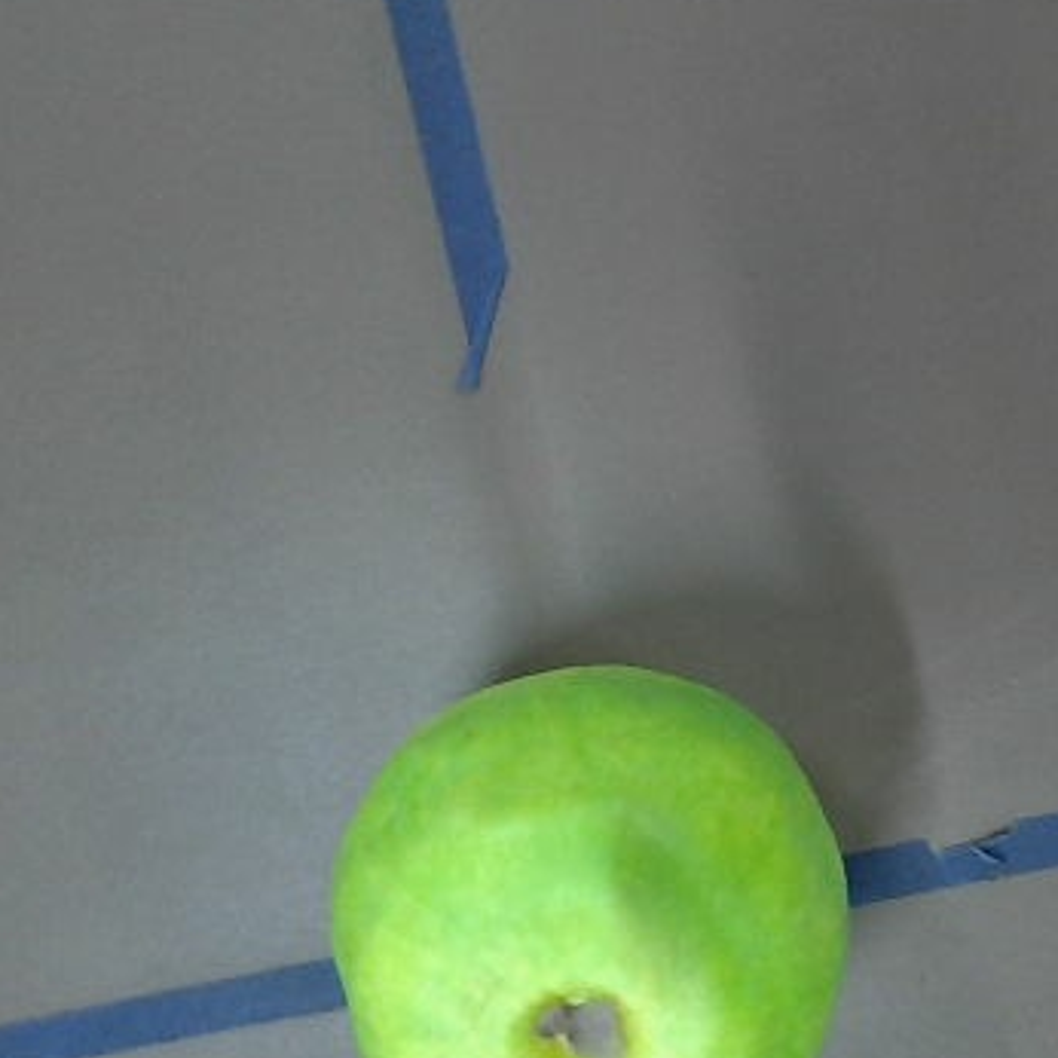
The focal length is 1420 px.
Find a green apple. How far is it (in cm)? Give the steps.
Pixel: (591, 885)
Edge pixels: (347, 990), (841, 872)
Size in the image = √((841 − 347)² + (990 − 872)²) = 508 px
Actual size ≈ 7.4 cm
Distance from the camera = focal length × actual size / size in the image = 1420 × 7.4 / 508 = 20.7 cm
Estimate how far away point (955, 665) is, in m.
0.247
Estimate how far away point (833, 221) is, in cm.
23.5
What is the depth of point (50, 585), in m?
0.255
